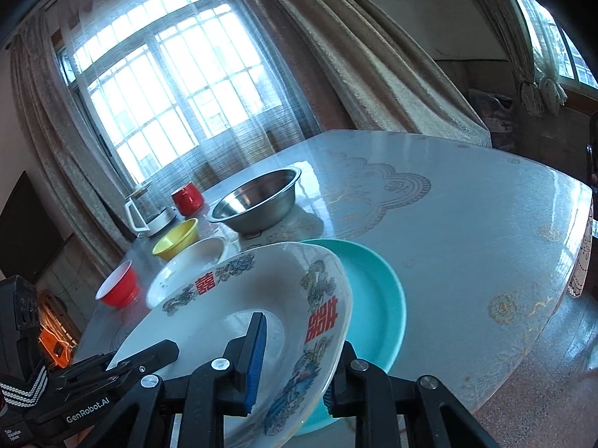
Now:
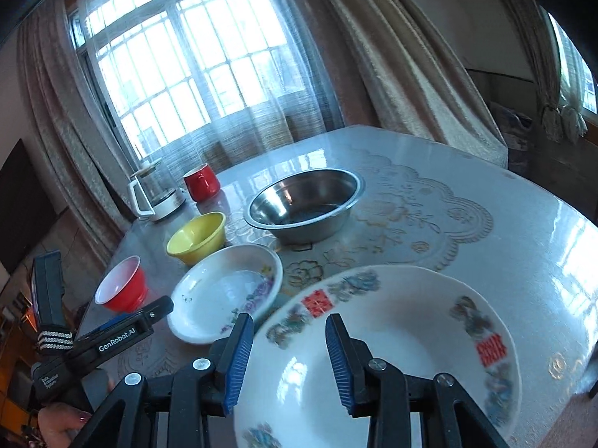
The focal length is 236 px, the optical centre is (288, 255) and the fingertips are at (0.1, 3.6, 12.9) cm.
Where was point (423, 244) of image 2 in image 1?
[353, 215]
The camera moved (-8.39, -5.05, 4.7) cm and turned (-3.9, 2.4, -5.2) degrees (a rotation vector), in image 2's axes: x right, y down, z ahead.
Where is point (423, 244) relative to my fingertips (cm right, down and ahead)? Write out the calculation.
Same point in image 1: (353, 215)
Lens distortion: too large to triangulate
Depth ~ 24.7 cm
Right of the camera ~ 16.1 cm
Down from the camera ~ -1.4 cm
From the fingertips = (right, down, depth) - fingertips = (16.1, -1.4, 24.7) - (0.1, 3.6, 12.9) = (16.0, -5.0, 11.8) cm
Is that point where the fingertips would close? no
